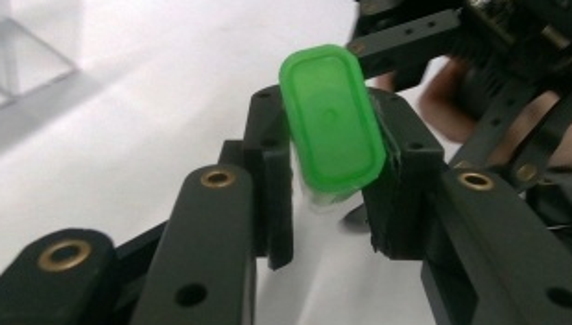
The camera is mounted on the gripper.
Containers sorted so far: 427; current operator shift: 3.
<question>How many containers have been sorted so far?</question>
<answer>A total of 427 containers have been sorted so far.</answer>
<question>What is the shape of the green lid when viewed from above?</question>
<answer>A rounded rectangle</answer>
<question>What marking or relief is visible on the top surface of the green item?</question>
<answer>It has a raised rim or outline running just inside its edge.</answer>
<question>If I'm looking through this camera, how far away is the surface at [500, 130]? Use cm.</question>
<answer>14.9</answer>
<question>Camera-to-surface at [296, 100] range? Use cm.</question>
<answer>8.8</answer>
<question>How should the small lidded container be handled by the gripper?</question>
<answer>Grip its sides gently and evenly</answer>
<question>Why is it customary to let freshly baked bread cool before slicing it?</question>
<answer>Cooling allows the crumb to set, so that the bread slices cleanly without becoming gummy.</answer>
